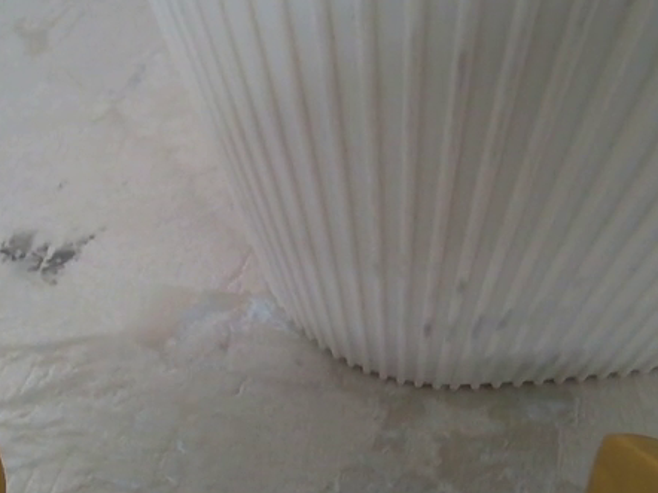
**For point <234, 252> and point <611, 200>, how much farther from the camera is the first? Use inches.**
3.6 in

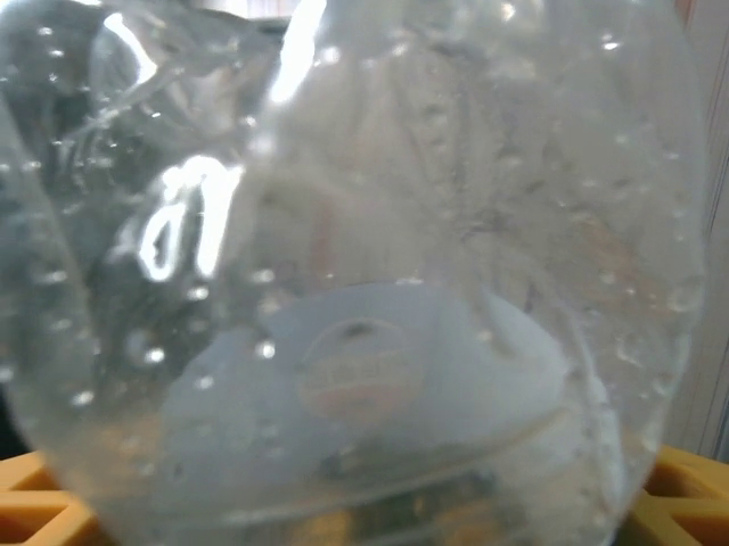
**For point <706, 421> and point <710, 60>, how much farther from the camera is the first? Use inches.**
5.7 in

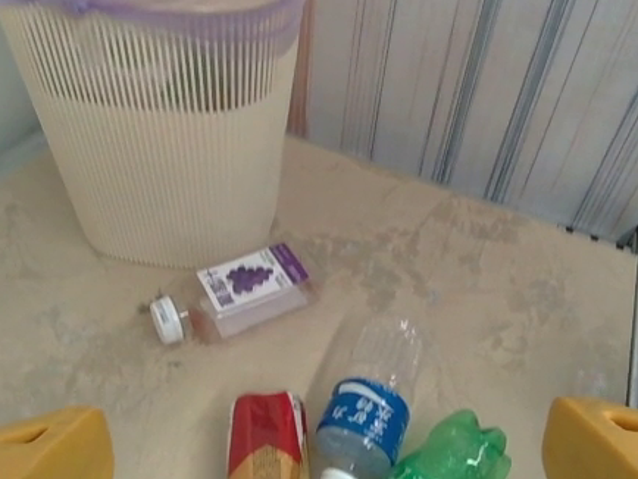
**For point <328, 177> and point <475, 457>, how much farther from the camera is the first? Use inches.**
11.9 in

